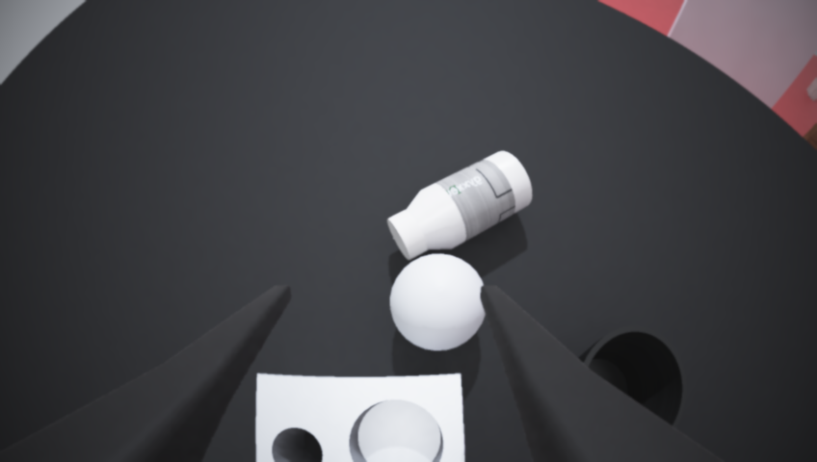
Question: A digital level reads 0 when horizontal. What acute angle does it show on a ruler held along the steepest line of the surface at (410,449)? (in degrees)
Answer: 0

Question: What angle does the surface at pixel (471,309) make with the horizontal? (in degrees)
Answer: 43

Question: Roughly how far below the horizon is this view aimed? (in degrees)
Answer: 64

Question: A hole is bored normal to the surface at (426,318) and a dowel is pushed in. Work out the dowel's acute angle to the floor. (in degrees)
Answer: 54

